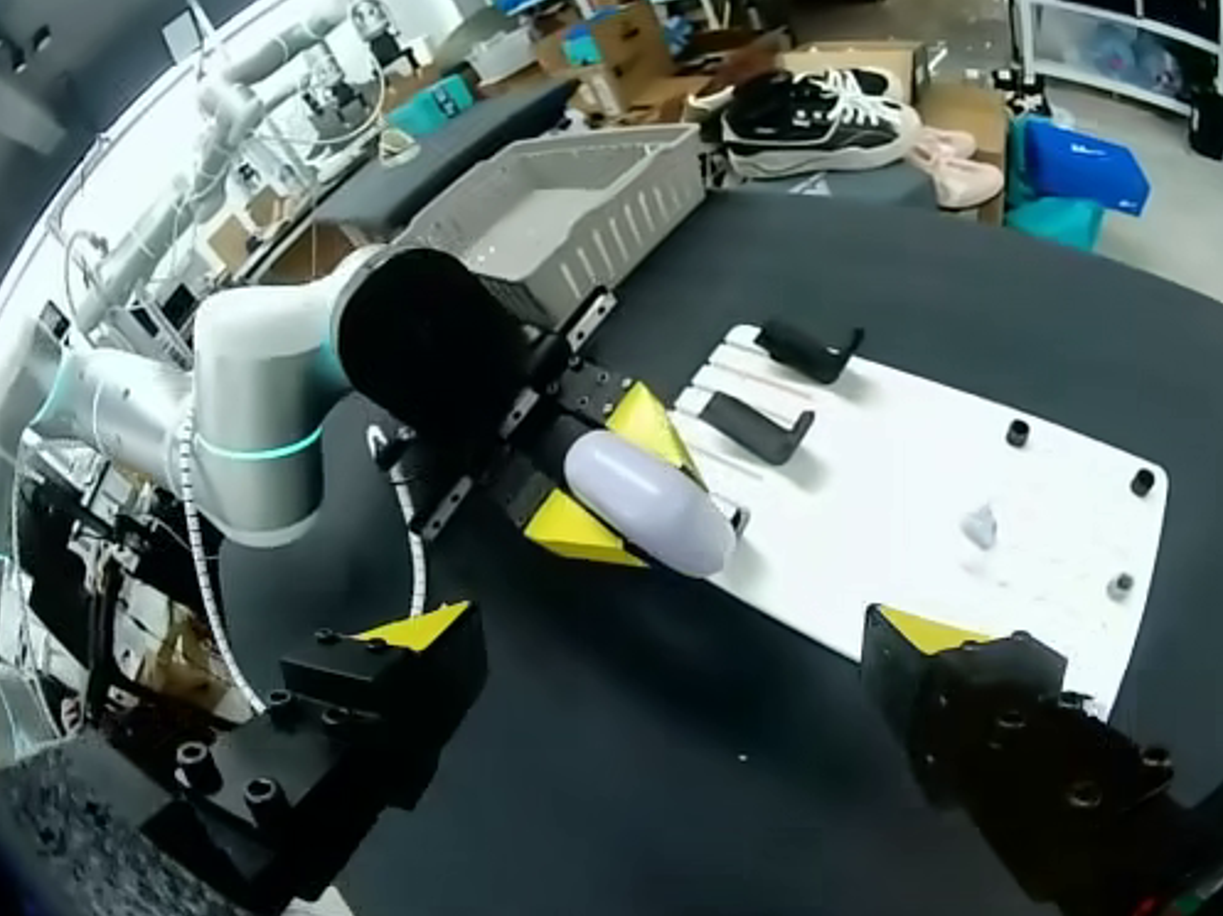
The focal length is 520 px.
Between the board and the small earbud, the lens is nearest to the small earbud.
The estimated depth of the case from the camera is 13 cm.
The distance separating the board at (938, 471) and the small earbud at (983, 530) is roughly 6 cm.
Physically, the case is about 6 cm in length.
